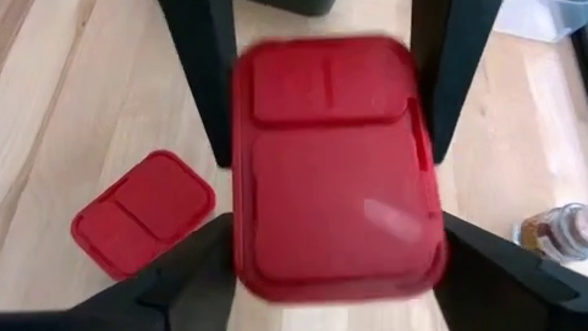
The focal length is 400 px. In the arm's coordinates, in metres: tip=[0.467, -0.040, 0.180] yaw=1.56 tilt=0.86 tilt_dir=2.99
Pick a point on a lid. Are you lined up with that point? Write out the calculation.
Lid: at (157, 204)
Spot straight below the gripper: (325, 226)
Gap right in the image ≈ -0.062 m
Gap up in the image ≈ 0.039 m
Image right, in the arm's axes = (cos(yaw), sin(yaw)) = (cos(1.56), sin(1.56)) = (0.011, 1.000)
Image up, in the arm's axes = (-sin(yaw), cos(yaw)) = (-1.000, 0.011)
Move = gap right · image right + gap up · image up = -0.062 · (0.011, 1.000) + 0.039 · (-1.000, 0.011) = (-0.040, -0.062) m
Goal = tip + move = (0.467, -0.040) + (-0.040, -0.062) = (0.427, -0.102) m
Distance to move = √((-0.040)² + (-0.062)²) = 0.074 m
Lined up (within 0.02 m)? 0.074 ≥ 0.02, so no
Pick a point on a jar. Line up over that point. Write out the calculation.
Jar: at (564, 232)
Spot straight below the gripper: (325, 226)
Gap right in the image ≈ 0.210 m
Gap up in the image ≈ 0.050 m
Image right, in the arm's axes = (cos(yaw), sin(yaw)) = (cos(1.56), sin(1.56)) = (0.011, 1.000)
Image up, in the arm's axes = (-sin(yaw), cos(yaw)) = (-1.000, 0.011)
Move = gap right · image right + gap up · image up = 0.210 · (0.011, 1.000) + 0.050 · (-1.000, 0.011) = (-0.048, 0.211) m
Goal = tip + move = (0.467, -0.040) + (-0.048, 0.211) = (0.419, 0.171) m
Distance to move = √((-0.048)² + 0.211²) = 0.216 m
Lined up already (within 0.02 m)? 0.216 ≥ 0.02, so no
